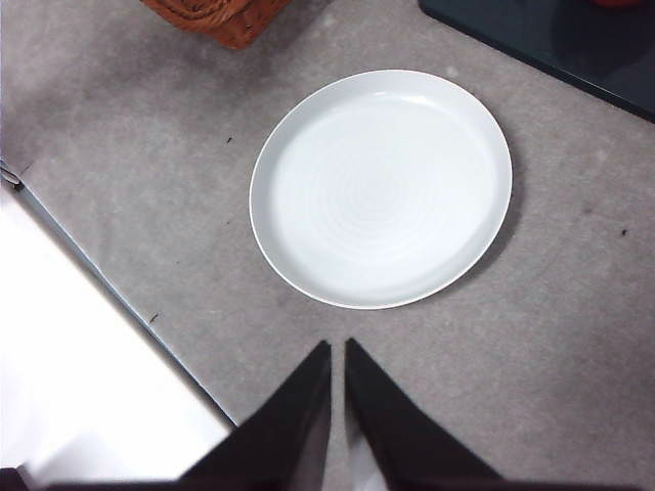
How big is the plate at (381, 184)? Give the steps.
Physical span ≈ 18.4 cm
Edge pixels: (250, 189), (510, 189)
Apparent span = 510 − 250 = 260 px
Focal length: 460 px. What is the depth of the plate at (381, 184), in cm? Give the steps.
Distance from the camera = focal length × physical span / apparent span = 460 × 18.4 / 260 = 32.6 cm
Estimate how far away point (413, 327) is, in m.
0.300
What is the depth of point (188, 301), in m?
0.350
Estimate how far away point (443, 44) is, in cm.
36.9
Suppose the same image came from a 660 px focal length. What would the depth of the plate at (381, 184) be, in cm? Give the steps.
Distance from the camera = focal length × physical span / apparent span = 660 × 18.4 / 260 = 46.7 cm
